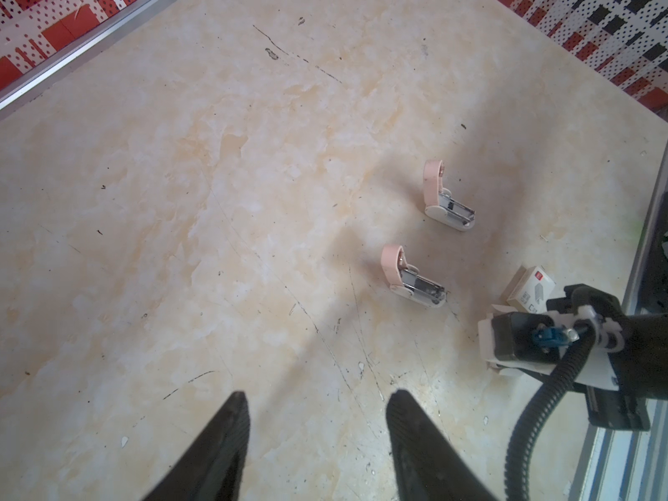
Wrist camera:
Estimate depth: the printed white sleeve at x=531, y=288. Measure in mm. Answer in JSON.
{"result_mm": 346}
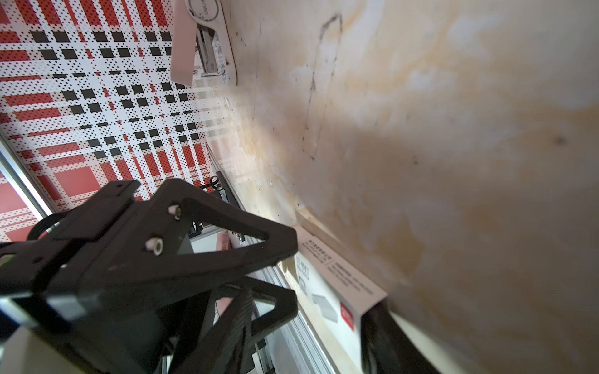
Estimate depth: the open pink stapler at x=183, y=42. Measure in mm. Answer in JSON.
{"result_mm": 160}
